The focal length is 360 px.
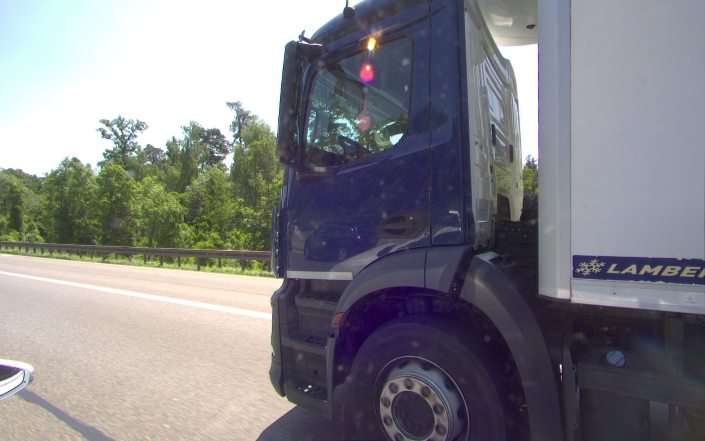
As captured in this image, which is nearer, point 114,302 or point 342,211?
point 342,211

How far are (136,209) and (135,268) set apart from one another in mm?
31314

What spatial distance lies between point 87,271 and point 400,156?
15.3m

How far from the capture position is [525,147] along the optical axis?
3.11 m

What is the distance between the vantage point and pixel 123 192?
40414mm

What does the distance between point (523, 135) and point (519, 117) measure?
159 mm

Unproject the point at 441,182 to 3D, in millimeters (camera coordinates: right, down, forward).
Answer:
(490, -239, 2001)

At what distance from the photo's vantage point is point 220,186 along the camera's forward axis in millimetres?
30576

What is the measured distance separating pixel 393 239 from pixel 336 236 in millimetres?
419

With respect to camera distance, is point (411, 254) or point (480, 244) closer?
point (480, 244)

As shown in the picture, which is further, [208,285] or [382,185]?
[208,285]

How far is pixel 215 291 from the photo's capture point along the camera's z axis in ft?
29.1

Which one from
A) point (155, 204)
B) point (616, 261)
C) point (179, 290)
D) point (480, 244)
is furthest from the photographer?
point (155, 204)

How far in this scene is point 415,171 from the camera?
82.3 inches

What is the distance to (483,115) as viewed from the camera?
6.24 ft

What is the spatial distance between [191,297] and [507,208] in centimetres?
775

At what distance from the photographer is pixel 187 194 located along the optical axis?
38696 mm

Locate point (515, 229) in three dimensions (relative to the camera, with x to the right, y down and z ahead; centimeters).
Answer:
(111, 2, 246)

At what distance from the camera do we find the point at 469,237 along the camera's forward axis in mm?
1917

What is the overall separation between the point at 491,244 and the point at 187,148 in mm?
49830

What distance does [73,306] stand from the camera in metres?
7.16

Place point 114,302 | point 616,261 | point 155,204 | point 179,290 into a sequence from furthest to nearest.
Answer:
point 155,204, point 179,290, point 114,302, point 616,261

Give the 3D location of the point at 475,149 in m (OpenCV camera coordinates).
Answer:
(0.65, -0.40, 1.91)
